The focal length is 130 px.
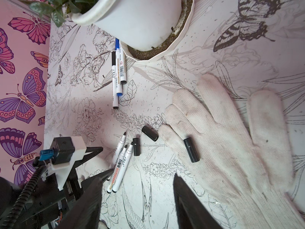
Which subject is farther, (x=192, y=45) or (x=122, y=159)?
(x=122, y=159)

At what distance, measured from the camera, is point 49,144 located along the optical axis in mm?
522

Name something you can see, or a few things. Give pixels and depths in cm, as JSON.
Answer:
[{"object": "glove", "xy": [235, 148], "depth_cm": 19.1}]

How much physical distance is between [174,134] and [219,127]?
0.226 ft

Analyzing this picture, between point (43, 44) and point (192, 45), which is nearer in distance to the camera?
point (192, 45)

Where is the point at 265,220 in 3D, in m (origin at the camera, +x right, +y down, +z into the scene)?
(0.136, 0.121, 0.179)

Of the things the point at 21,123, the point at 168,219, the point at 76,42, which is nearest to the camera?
the point at 168,219

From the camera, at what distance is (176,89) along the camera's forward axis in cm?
24.0

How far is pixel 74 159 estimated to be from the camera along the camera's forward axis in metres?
0.20

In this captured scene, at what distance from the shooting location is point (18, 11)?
0.51 meters

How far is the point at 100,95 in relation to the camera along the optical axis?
1.145ft

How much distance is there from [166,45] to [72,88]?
1.219ft

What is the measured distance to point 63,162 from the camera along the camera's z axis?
0.19 meters

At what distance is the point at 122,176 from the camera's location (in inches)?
11.54

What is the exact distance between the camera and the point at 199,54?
0.22 m

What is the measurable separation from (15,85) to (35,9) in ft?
2.02

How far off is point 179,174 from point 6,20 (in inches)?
34.11

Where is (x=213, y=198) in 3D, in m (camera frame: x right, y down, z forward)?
(0.088, 0.117, 0.208)
